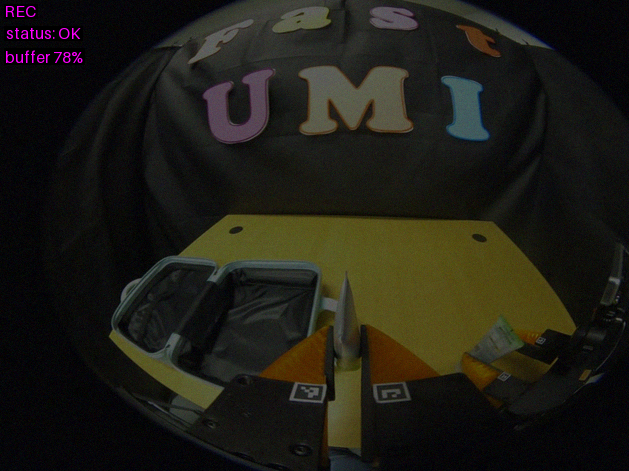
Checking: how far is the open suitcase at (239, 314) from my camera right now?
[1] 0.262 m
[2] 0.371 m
2

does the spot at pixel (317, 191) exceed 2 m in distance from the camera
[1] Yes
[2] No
2

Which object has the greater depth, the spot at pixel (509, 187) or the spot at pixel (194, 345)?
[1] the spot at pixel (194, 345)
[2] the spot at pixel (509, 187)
2

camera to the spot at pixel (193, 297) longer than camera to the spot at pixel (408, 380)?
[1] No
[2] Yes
2

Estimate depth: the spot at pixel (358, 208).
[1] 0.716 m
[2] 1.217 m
1

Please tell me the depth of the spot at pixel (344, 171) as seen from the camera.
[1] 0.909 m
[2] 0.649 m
2

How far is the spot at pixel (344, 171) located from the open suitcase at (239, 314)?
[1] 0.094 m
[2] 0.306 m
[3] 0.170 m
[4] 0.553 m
4

